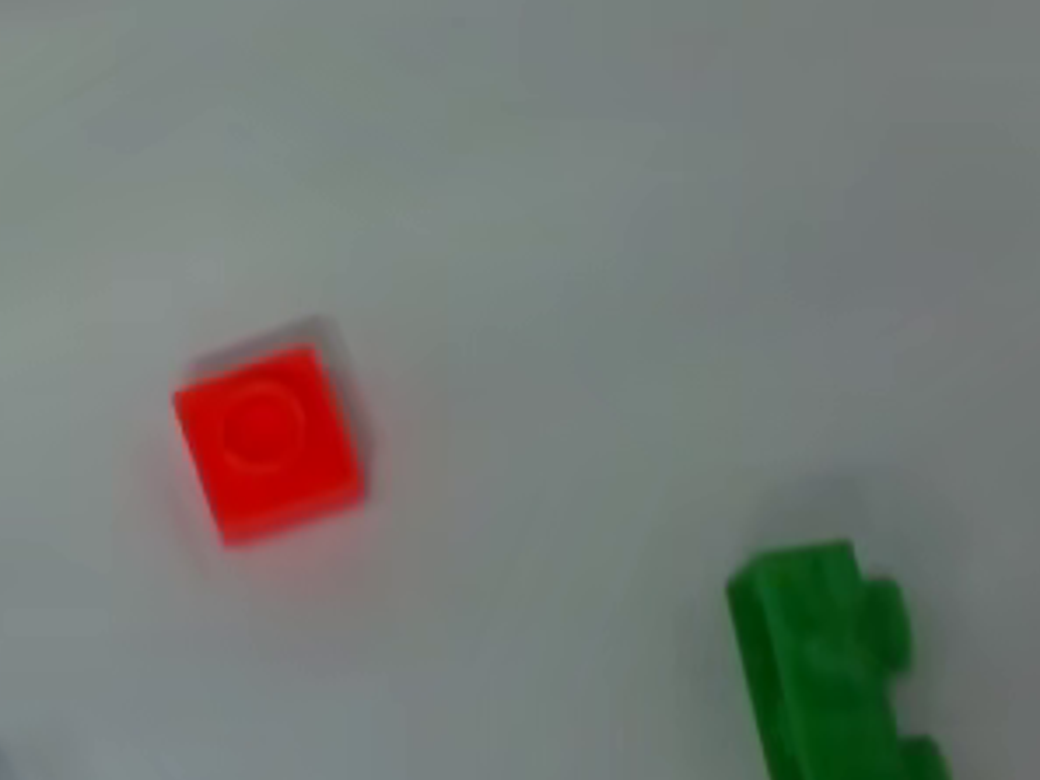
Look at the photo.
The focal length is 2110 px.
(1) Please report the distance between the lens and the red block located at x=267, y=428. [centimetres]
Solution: 21.3
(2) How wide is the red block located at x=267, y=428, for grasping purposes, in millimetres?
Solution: 16
